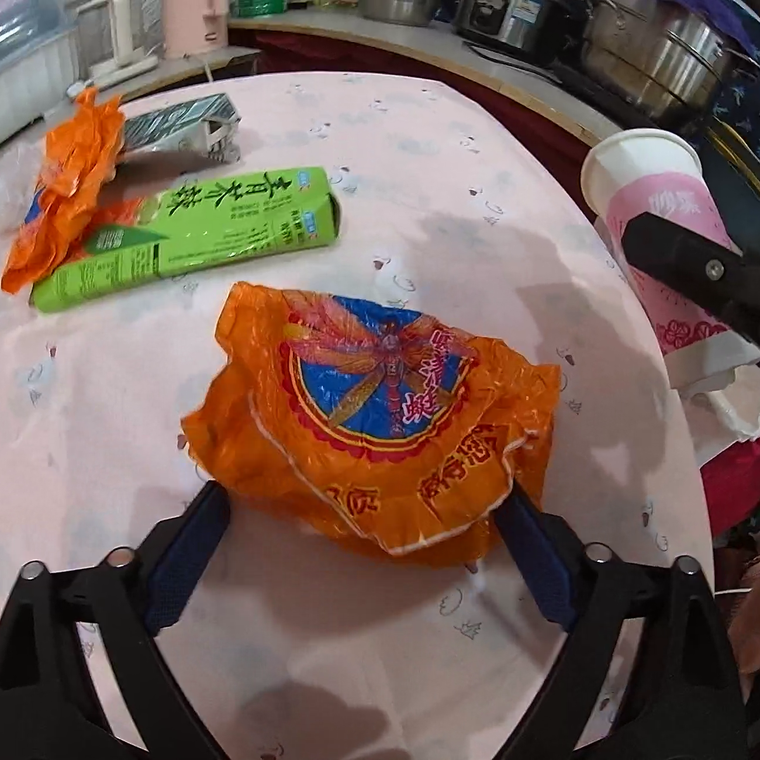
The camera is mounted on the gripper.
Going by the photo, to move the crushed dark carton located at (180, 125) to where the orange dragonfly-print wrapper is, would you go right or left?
right
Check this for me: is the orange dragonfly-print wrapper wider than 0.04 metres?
yes
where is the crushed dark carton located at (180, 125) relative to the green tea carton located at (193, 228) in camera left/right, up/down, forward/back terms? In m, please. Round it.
left 0.02 metres, up 0.08 metres, forward 0.00 metres
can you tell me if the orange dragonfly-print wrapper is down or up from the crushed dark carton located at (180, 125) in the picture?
down
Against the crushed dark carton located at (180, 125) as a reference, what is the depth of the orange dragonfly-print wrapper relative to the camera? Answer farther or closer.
closer
